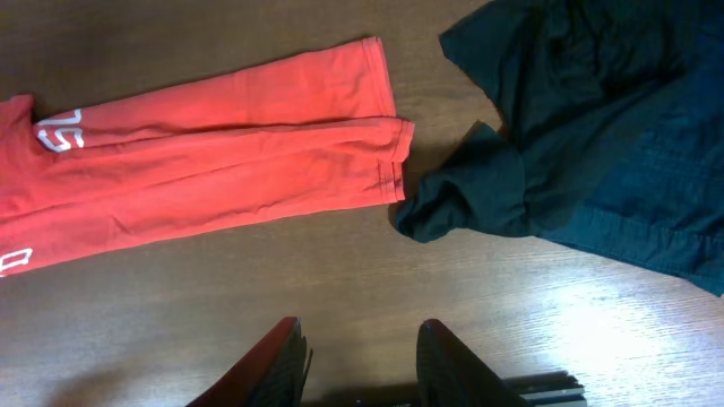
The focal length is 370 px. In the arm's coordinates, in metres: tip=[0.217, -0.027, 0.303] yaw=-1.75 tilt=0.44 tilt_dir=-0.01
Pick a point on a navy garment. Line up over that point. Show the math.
Navy garment: at (647, 222)
Going straight down, the gripper lands at: (383, 236)
Offset right in the image: about 0.265 m
Offset up in the image: about 0.020 m
Image right, in the arm's axes = (cos(yaw), sin(yaw)) = (cos(-1.75), sin(-1.75)) = (-0.178, -0.984)
Image up, in the arm's axes = (-sin(yaw), cos(yaw)) = (0.984, -0.178)
Move = offset right * image right + offset up * image up = 0.265 * (-0.178, -0.984) + 0.020 * (0.984, -0.178) = (-0.027, -0.264) m
New position = tip + move = (0.217, -0.027) + (-0.027, -0.264) = (0.190, -0.291) m
Distance to move = sqrt((-0.027)^2 + (-0.264)^2) = 0.265 m
Lined up before the move (within 0.02 m)? 0.265 >= 0.02, so no
